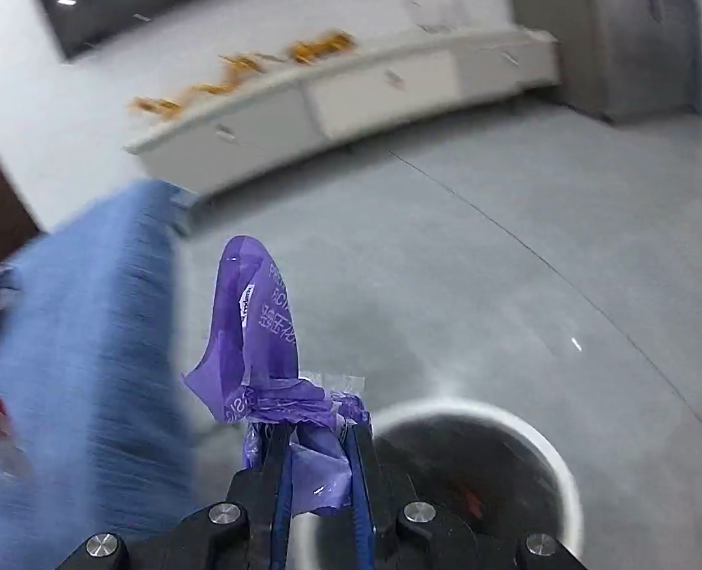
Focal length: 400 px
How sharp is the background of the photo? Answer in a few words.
Blurry, with visible motion blur
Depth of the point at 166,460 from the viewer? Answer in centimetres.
Maybe 20.2 cm.
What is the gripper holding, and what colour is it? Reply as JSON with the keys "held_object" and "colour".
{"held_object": "crumpled plastic wrapper", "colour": "purple"}
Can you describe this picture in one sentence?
A black gripper holds up a crumpled piece of plastic packaging next to a round, white-rimmed bin on a grey floor, with blue fabric to the left and a low white cabinet along the wall.
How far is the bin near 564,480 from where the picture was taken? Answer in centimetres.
28.4 cm or so.
